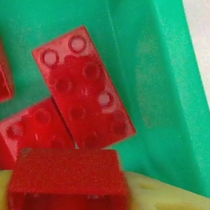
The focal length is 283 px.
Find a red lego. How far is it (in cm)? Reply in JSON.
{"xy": [67, 181], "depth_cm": 7.8}
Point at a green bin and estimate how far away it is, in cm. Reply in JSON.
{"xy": [160, 77], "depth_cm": 10.3}
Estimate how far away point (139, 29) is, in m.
0.114
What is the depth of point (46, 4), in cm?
16.2
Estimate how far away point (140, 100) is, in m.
0.143
